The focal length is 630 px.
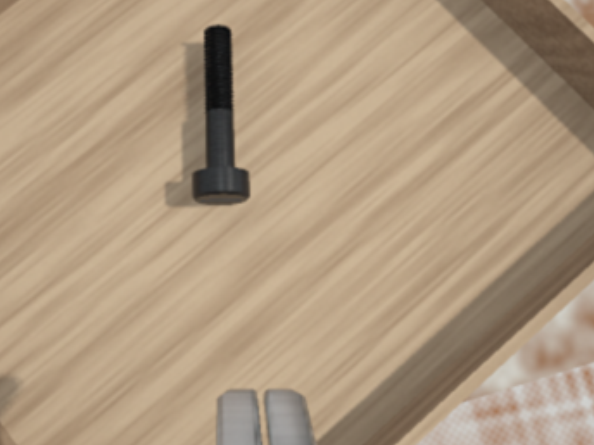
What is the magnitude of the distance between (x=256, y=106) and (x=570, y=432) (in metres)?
0.148

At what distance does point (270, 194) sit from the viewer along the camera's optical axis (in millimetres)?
216

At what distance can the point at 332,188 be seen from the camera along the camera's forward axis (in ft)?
0.719

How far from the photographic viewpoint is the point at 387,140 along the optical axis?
0.224 metres

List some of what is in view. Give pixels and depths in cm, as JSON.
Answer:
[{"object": "bolt", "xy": [220, 126], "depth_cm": 20.4}, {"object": "tray", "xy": [151, 300], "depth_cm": 20.6}]

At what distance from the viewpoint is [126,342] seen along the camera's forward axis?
20.2 centimetres

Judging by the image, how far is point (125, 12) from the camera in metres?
0.223

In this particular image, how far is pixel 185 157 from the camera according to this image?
215mm

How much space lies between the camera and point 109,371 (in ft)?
0.656

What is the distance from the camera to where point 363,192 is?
0.220m

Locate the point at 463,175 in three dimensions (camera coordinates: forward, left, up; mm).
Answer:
(225, -56, 16)

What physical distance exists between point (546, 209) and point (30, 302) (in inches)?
6.92

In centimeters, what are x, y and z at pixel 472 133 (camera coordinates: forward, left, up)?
(22.8, -6.0, 3.1)
